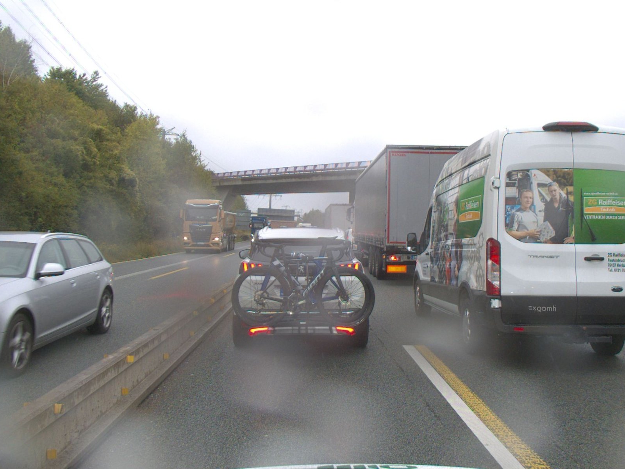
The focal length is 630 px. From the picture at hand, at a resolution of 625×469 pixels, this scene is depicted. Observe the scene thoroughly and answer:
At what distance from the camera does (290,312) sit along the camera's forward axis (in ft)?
23.3

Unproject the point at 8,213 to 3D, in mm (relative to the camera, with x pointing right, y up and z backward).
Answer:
(-13017, 865, -27468)

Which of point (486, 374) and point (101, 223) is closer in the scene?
point (486, 374)

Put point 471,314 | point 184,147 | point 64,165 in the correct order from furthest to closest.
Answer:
point 184,147, point 64,165, point 471,314

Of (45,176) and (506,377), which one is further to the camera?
(45,176)

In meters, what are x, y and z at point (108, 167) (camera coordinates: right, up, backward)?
(-13.42, 4.24, -42.04)

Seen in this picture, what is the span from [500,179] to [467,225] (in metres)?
1.34

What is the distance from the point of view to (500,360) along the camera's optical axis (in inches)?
284

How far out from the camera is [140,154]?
53.4 metres

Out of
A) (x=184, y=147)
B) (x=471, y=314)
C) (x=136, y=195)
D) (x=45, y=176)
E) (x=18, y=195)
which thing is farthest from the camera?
(x=184, y=147)

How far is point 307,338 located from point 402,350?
5.86 ft

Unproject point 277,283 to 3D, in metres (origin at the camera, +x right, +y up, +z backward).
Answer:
(-0.41, -0.55, -7.55)

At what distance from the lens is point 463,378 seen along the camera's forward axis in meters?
6.98

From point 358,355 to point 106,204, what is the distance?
1281 inches

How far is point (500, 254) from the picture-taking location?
23.4 ft

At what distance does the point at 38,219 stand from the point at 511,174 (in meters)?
28.3

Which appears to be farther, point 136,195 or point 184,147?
point 184,147

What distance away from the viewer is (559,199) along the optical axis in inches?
276

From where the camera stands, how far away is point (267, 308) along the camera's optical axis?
7714 millimetres

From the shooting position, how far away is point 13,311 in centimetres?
732

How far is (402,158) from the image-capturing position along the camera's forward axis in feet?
60.4

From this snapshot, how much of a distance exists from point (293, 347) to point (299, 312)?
14.8 inches

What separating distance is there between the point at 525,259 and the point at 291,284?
2685mm
